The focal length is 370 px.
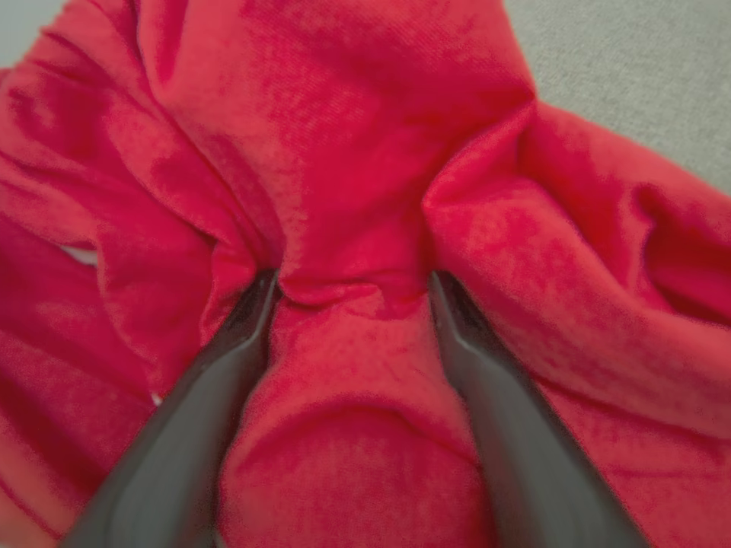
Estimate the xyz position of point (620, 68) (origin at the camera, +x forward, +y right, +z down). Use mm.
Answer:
(171, 117, -95)

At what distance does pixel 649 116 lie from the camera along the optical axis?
15.0 centimetres

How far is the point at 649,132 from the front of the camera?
14.5cm

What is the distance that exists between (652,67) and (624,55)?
15mm

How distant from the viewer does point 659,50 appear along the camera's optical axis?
176 mm

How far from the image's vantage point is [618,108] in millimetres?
155

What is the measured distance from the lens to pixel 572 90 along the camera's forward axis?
16.6cm

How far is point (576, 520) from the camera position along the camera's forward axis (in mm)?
56

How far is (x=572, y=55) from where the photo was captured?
183 millimetres

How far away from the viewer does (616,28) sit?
193 millimetres

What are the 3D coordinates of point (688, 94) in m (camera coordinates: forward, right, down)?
(0.155, 0.135, -0.075)

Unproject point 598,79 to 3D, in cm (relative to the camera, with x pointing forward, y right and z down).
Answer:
(16.8, 10.5, -8.8)

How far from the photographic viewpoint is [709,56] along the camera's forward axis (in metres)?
0.170
